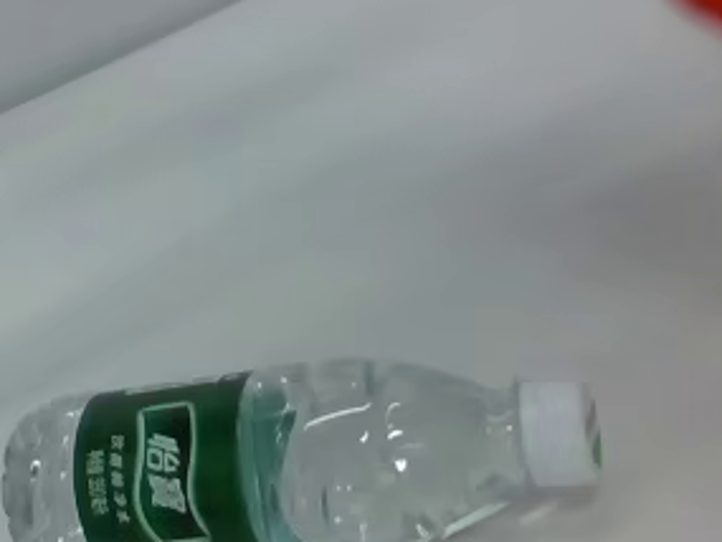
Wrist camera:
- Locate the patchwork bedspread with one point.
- I can't spot any patchwork bedspread.
